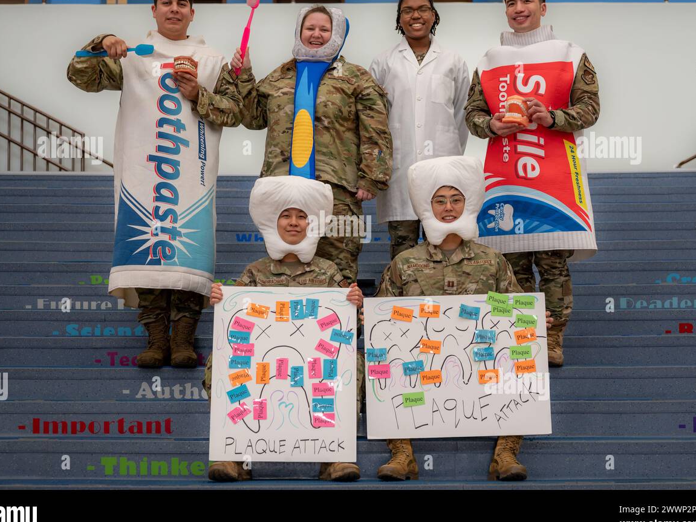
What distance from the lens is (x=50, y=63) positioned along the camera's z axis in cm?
1075

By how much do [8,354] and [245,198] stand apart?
3.01 metres

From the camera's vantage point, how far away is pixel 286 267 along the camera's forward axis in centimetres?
436

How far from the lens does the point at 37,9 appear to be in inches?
419

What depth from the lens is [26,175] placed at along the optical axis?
832 centimetres

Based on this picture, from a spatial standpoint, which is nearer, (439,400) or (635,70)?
(439,400)

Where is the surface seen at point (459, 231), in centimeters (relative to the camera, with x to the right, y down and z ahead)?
(46, -12, 434)

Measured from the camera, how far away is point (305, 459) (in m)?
3.96

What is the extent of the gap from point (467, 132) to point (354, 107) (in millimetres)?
807

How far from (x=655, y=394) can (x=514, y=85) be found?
62.8 inches

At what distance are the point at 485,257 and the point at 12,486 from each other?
2.08 metres

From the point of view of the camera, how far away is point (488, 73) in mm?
5088

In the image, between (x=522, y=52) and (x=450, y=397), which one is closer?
(x=450, y=397)

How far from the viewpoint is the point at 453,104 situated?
5.49 metres

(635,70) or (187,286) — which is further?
(635,70)

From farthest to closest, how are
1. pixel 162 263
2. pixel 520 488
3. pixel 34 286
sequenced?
pixel 34 286
pixel 162 263
pixel 520 488

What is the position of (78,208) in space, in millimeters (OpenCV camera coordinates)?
(-1911, -368, 7352)

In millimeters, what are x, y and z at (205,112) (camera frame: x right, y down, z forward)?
(-669, -695, 4870)

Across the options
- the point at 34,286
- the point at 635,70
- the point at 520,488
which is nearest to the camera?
the point at 520,488

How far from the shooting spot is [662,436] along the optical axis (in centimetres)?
446

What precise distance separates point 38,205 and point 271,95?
3.04 m

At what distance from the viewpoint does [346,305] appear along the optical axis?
414 centimetres

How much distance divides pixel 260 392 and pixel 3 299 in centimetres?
231
